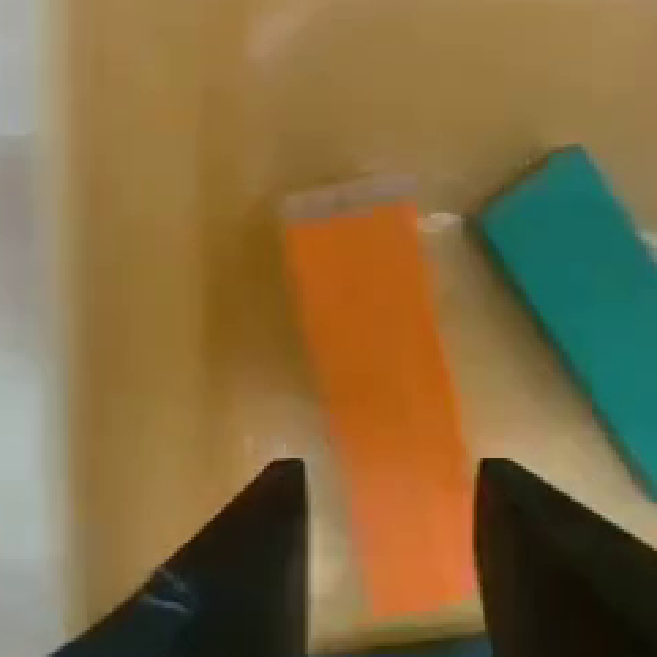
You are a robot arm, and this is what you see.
The real-world width of the orange block at (x=363, y=282) is close to 0.024 meters.
Along its longest axis, the orange block at (x=363, y=282) measures 0.075 meters.
Measured from the camera, the orange block at (x=363, y=282) is 0.159 meters away.
